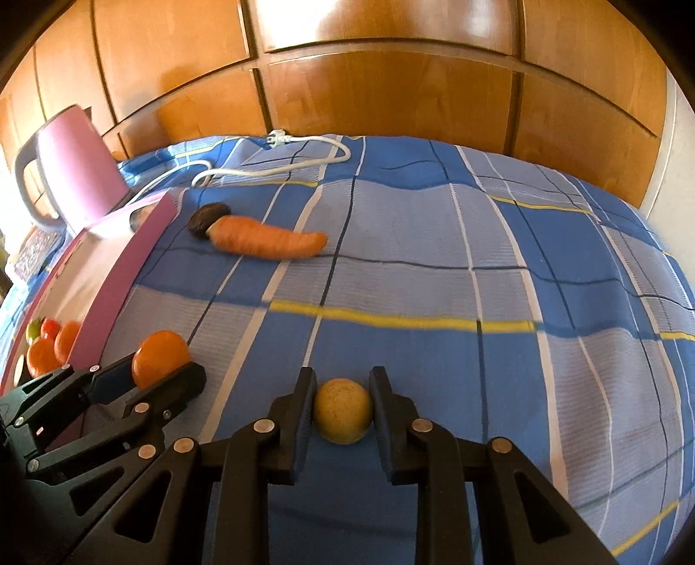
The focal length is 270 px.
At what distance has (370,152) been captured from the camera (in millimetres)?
294

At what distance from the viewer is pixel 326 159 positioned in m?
0.265

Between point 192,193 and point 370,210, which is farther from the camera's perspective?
point 192,193

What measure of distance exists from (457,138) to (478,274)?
29.7cm

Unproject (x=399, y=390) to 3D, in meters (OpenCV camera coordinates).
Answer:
(0.028, 0.042, 0.122)

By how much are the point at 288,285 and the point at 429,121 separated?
1.110ft

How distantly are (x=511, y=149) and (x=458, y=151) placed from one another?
0.127 m

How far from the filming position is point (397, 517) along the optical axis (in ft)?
0.268

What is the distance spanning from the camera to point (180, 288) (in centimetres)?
18.2

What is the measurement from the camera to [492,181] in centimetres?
24.3

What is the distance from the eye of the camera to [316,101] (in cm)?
31.9

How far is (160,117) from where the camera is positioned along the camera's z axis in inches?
13.18

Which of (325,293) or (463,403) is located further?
(325,293)

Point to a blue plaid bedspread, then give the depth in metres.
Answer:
[435,261], 0.174 metres

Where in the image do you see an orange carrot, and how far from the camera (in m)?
(265, 239), 0.180 m

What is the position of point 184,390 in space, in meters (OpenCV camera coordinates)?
(-0.079, 0.044, 0.113)

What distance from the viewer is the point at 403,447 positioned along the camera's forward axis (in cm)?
7.1

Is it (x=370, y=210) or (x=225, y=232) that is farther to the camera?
(x=370, y=210)

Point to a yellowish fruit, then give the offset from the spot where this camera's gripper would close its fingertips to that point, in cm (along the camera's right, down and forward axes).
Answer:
[342,411], offset (-0.1, 0.6, -3.1)

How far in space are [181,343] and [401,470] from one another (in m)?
0.125
